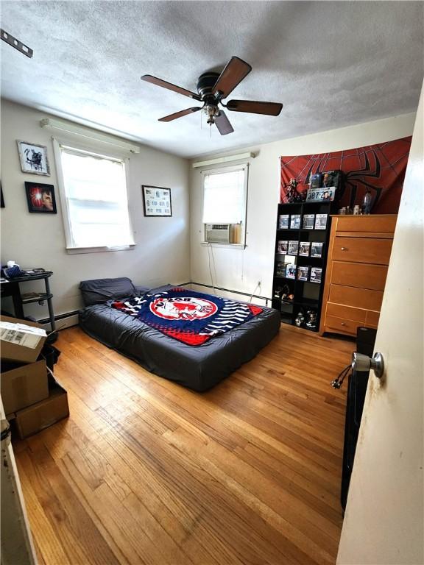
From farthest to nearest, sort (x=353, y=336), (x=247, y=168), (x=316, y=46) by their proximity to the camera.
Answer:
(x=247, y=168) > (x=353, y=336) > (x=316, y=46)

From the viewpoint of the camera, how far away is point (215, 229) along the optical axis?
14.1 ft

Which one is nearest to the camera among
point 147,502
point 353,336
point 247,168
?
point 147,502

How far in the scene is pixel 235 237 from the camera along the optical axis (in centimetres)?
414

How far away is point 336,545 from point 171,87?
2806mm

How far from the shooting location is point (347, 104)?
237cm

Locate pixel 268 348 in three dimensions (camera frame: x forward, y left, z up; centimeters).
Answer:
(272, -65, -76)

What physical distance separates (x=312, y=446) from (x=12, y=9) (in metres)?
3.20

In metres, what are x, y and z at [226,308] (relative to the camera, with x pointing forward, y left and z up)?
(3.02, -0.18, -0.33)

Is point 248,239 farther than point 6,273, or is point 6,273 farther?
point 248,239

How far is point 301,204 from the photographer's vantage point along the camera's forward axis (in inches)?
123

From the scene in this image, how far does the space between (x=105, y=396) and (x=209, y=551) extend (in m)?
1.27

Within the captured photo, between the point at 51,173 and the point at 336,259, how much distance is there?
11.7ft

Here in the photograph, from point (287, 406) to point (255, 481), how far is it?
0.66 meters

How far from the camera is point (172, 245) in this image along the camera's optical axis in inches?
176

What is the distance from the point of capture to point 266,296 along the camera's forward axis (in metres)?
3.92

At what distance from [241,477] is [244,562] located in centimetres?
34

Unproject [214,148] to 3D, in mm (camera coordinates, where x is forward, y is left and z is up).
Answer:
(3787, -41, 2158)

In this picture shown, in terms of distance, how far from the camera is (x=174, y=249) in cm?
453

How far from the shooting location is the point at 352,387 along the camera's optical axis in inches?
58.6

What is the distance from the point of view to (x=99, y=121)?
2859mm

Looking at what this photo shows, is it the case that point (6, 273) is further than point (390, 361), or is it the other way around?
point (6, 273)

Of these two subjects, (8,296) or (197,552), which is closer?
(197,552)
